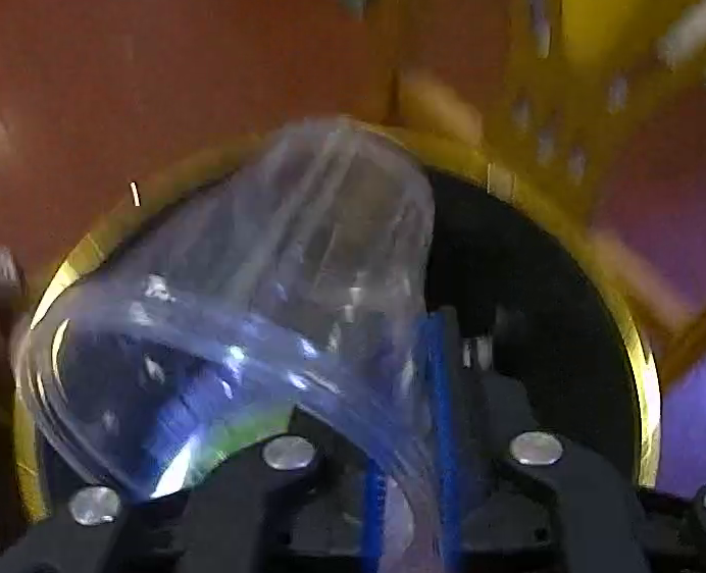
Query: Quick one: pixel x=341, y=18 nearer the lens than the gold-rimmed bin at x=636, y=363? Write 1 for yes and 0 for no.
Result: 0
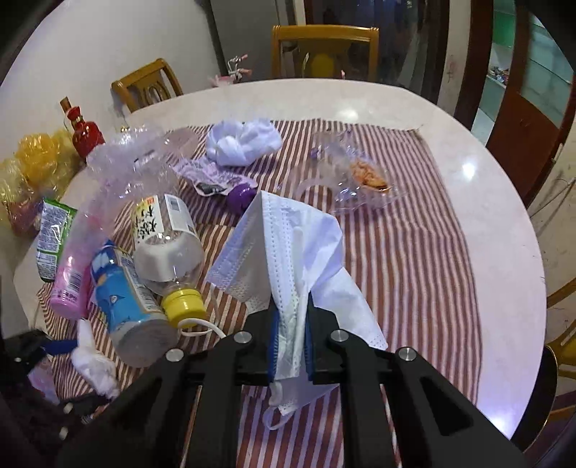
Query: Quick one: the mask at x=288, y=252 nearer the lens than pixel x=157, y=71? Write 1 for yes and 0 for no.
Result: 1
